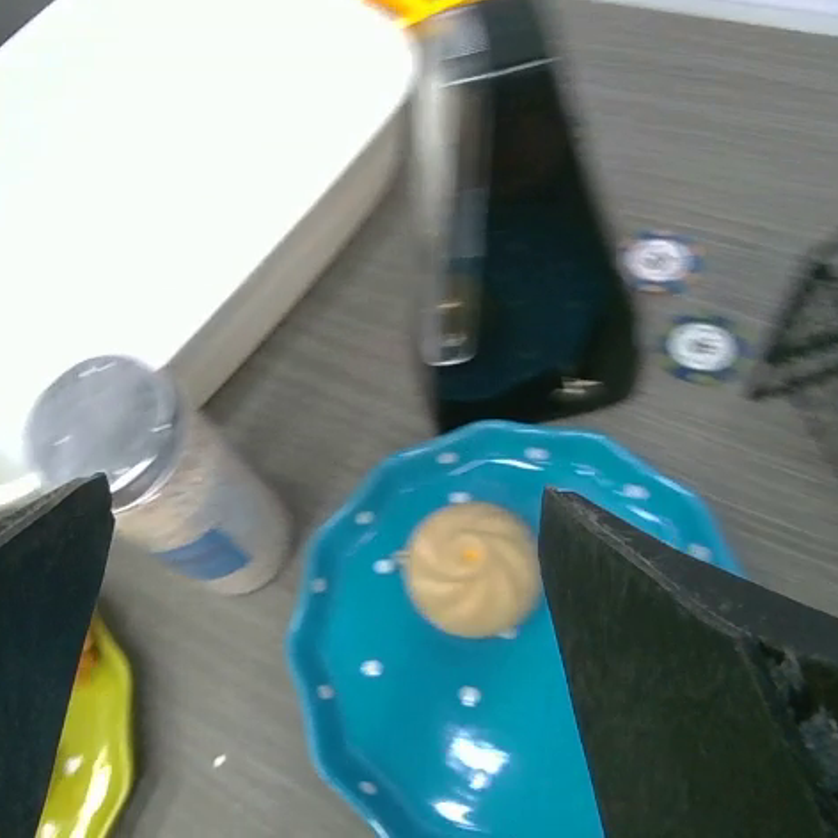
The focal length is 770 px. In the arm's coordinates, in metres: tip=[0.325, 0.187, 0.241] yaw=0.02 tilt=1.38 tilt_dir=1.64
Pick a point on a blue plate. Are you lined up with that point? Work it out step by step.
Blue plate: at (439, 712)
Spot straight below the gripper: (447, 682)
Gap right in the picture ≈ -0.004 m
Gap up in the picture ≈ -0.013 m
Picture right, in the arm's axes = (cos(yaw), sin(yaw)) = (cos(0.02), sin(0.02)) = (1.000, 0.020)
Picture up, in the arm's axes = (-sin(yaw), cos(yaw)) = (-0.020, 1.000)
Move = gap right * picture right + gap up * picture up = -0.004 * (1.000, 0.020) + (-0.013) * (-0.020, 1.000) = (-0.004, -0.013) m
Target = tip + move = (0.325, 0.187) + (-0.004, -0.013) = (0.321, 0.174) m
Distance to move = sqrt((-0.004)^2 + (-0.013)^2) = 0.014 m
Lined up (within 0.02 m)? 0.014 < 0.02, so yes
